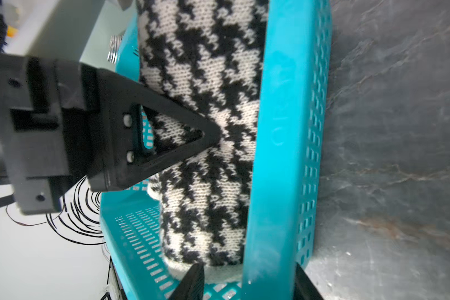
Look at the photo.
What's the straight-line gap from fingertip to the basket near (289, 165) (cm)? 5.8cm
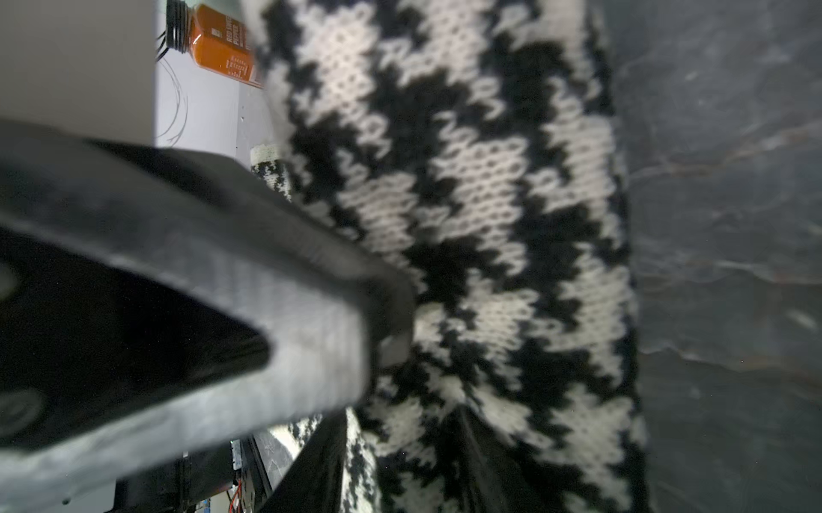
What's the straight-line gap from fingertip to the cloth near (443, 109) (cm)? 8.7cm
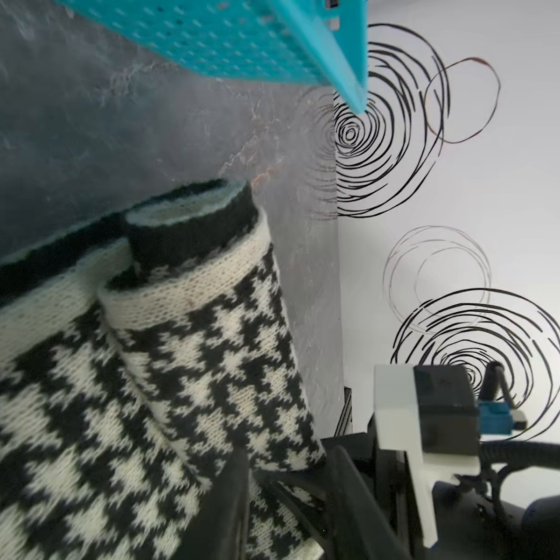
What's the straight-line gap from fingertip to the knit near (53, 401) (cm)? 8.7cm
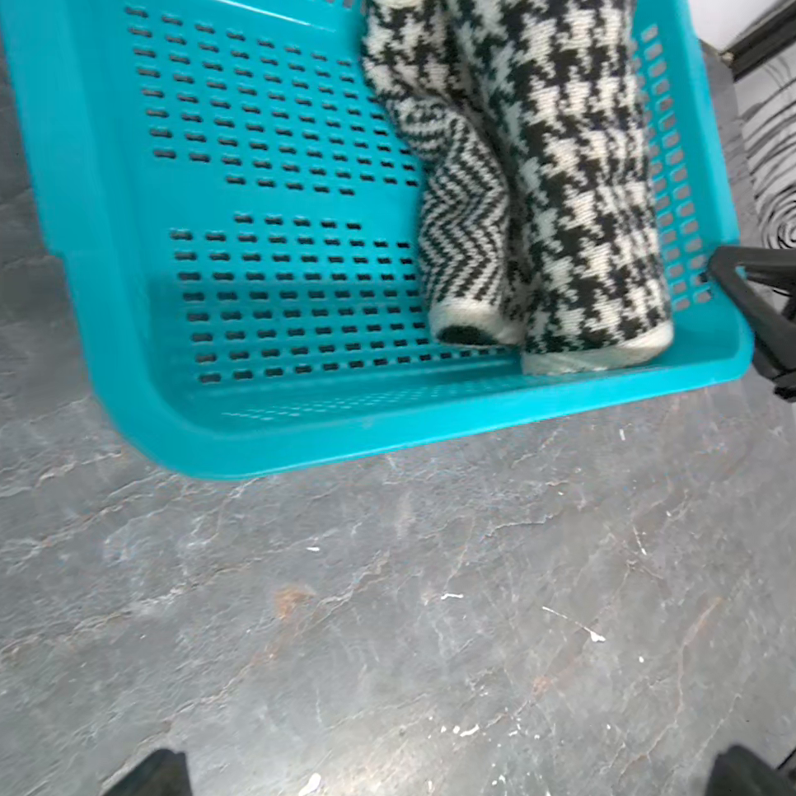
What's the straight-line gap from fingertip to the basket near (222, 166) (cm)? 27.2cm
